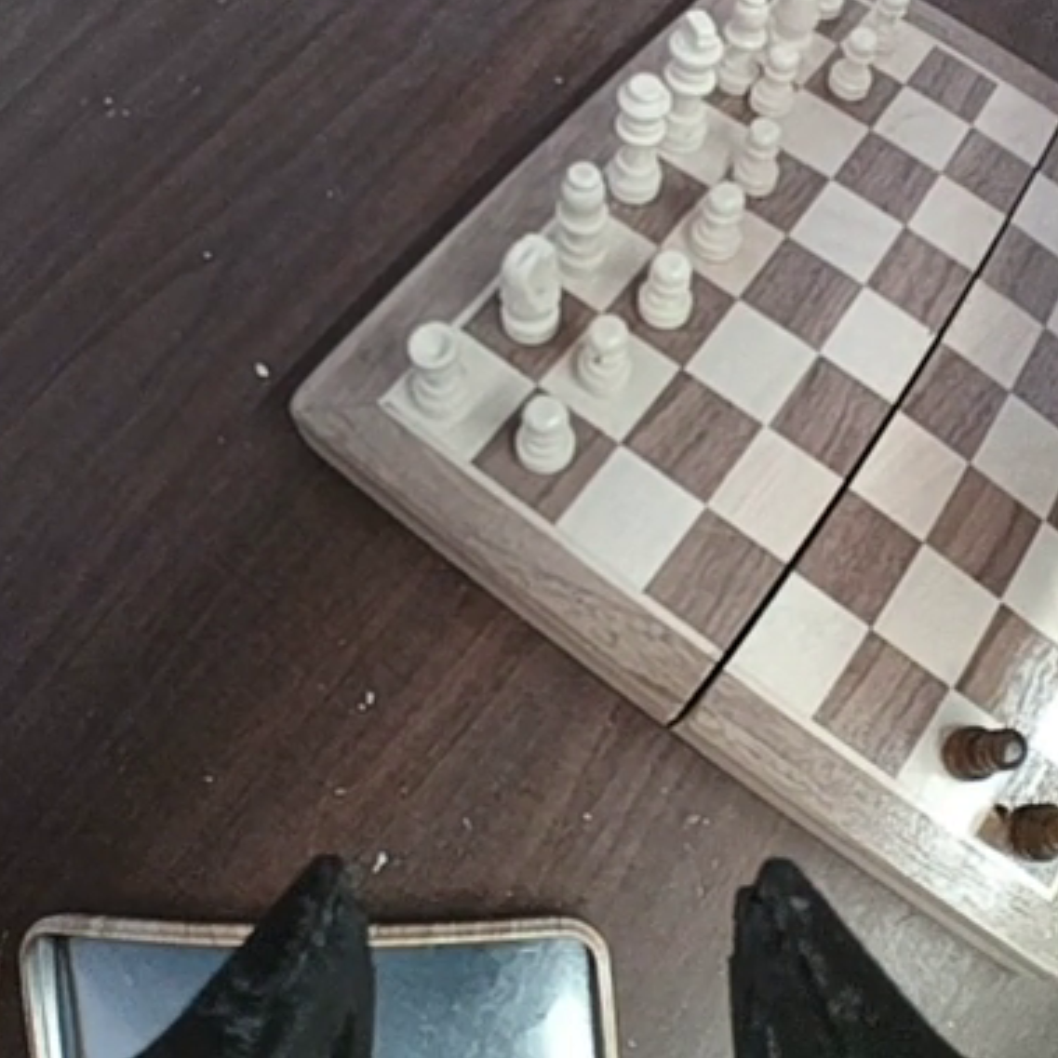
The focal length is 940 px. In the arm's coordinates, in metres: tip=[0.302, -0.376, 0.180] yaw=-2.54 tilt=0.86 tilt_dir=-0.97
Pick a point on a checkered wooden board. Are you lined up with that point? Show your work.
Checkered wooden board: pixel (855, 517)
Going straight down, the gripper lands at: (547, 859)
Error right in the picture ≈ 0.086 m
Error up in the picture ≈ 0.092 m
Picture right, in the arm's axes = (cos(yaw), sin(yaw)) = (cos(-2.54), sin(-2.54)) = (-0.824, -0.566)
Picture up, in the arm's axes = (-sin(yaw), cos(yaw)) = (0.566, -0.824)
Move = error right · picture right + error up · picture up = 0.086 · (-0.824, -0.566) + 0.092 · (0.566, -0.824) = (-0.019, -0.124) m
Target = tip + move = (0.302, -0.376) + (-0.019, -0.124) = (0.283, -0.500) m
Length of the move = √((-0.019)² + (-0.124)²) = 0.125 m
Lined up (within 0.02 m)? 0.125 ≥ 0.02, so no
